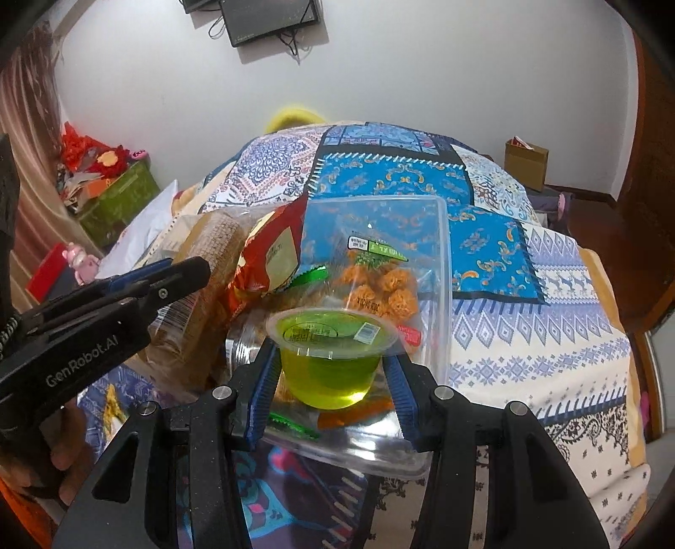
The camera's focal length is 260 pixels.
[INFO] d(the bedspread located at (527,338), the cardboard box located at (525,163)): 1.06 m
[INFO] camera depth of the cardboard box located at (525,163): 0.78 m
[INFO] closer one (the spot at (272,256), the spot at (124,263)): The spot at (272,256)
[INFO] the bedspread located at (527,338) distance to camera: 0.15 m
